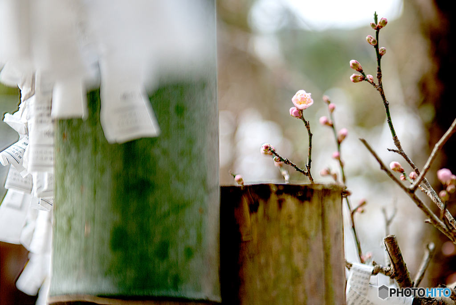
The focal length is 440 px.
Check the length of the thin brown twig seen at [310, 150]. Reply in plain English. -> The overall length of the thin brown twig seen at [310, 150] works out to 5.4 cm.
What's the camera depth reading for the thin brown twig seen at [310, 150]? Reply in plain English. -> The range from the camera to the thin brown twig seen at [310, 150] is 34.9 cm.
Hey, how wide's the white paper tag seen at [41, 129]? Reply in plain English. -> The breadth of the white paper tag seen at [41, 129] is about 2.0 cm.
